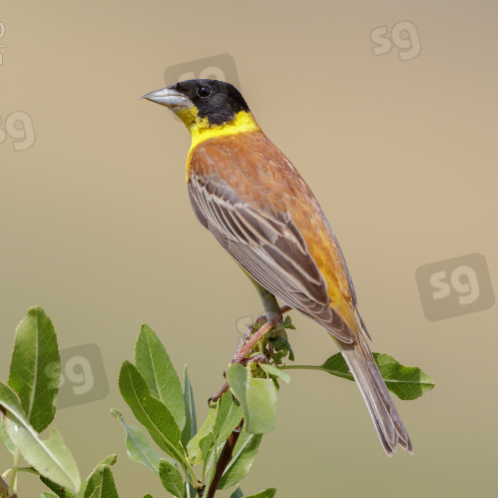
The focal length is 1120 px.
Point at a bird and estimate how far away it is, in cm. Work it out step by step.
Position in the image: (273, 232)
Opposite edges: (181, 82), (411, 450)
Size in the image = √((411 - 181)² + (450 - 82)²) = 434 px
True size ≈ 16.0 cm
Distance from the camera = focal length · true size / size in the image = 1120 · 16.0 / 434 = 41.3 cm
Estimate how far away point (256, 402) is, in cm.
23.3
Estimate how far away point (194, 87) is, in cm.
46.3
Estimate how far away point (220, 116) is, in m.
0.47
